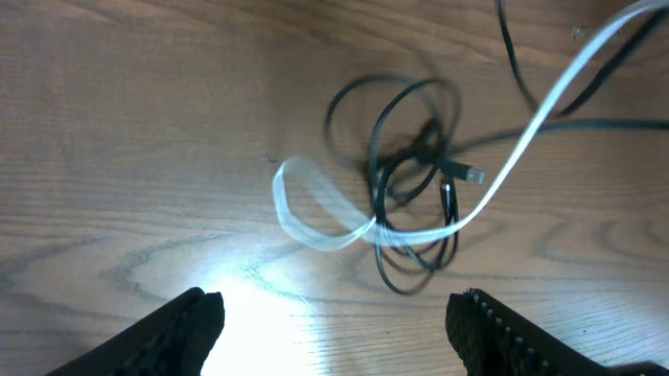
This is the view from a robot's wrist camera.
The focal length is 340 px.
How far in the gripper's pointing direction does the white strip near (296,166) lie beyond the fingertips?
22.9cm

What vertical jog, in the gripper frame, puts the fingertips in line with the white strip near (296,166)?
5.1cm down

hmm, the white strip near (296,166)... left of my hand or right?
Left

